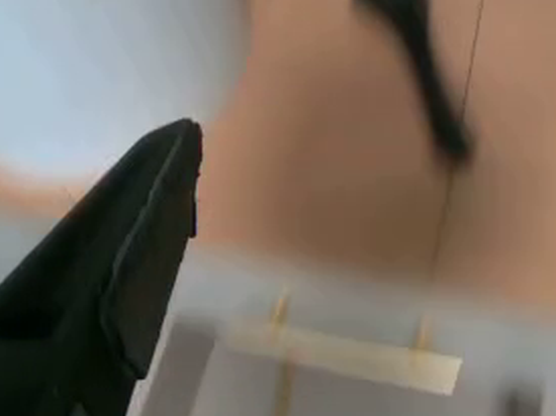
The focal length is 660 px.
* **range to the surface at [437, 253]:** 12.4 inches.
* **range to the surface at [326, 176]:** 13.5 inches.
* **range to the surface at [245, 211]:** 13.4 inches.
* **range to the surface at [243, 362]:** 28.3 inches.
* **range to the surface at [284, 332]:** 18.3 inches.
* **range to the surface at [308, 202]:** 13.3 inches.
